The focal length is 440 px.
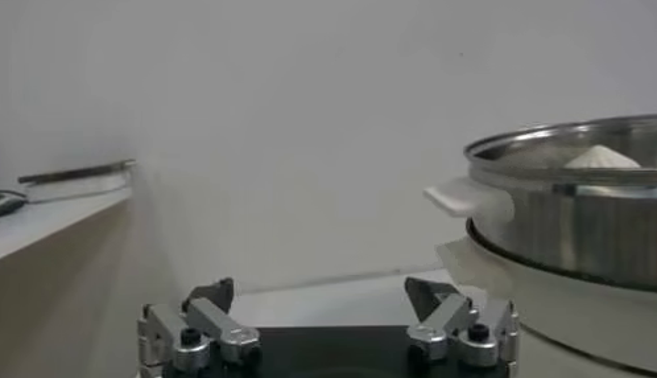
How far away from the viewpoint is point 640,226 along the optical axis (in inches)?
10.41

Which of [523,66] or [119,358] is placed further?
[119,358]

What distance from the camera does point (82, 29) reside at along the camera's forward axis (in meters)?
0.655

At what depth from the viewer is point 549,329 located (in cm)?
32.5

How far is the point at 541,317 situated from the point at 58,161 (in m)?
0.720

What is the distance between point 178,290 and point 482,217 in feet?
1.859

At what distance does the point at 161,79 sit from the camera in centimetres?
66.8

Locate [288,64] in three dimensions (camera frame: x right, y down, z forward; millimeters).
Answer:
(-63, -190, 662)

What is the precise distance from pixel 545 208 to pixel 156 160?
581mm

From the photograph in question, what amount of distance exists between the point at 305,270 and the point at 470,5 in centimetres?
47.4

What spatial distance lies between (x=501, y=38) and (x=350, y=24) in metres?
0.222

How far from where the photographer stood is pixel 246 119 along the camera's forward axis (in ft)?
2.224

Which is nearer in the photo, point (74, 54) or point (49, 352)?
point (74, 54)

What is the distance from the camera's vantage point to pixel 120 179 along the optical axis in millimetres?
654

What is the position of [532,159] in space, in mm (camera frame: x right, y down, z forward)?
(210, -31, 468)

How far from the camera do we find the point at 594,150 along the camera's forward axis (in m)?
0.446

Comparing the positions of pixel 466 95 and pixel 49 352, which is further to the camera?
pixel 49 352

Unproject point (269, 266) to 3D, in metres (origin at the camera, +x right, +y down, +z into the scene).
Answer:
(-0.099, 0.129, 0.723)

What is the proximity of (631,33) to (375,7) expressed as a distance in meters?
0.365

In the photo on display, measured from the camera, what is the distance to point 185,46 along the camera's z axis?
658mm

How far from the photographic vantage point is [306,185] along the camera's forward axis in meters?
0.697
